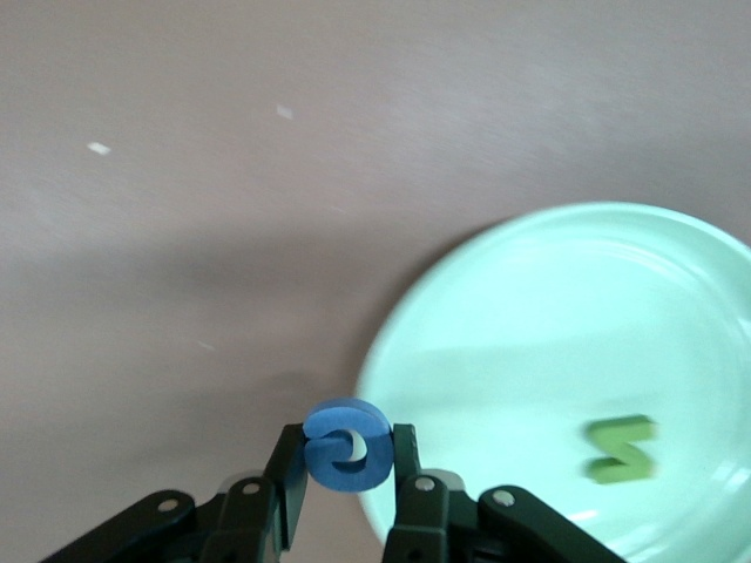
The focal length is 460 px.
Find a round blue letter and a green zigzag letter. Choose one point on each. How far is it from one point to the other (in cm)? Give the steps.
Round blue letter: pixel (349, 443), depth: about 14.6 cm
Green zigzag letter: pixel (620, 449), depth: about 21.1 cm
Gap across the image: about 12.6 cm
Depth gap = 21.1 - 14.6 = 6.5 cm
Distance = sqrt(gap across the image^2 + depth gap^2) = sqrt(12.6^2 + 6.5^2) = 14.2 cm
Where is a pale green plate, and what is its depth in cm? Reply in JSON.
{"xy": [528, 340], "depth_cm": 20.7}
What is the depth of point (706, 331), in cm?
20.4
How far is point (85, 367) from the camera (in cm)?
21.0
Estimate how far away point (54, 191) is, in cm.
19.6
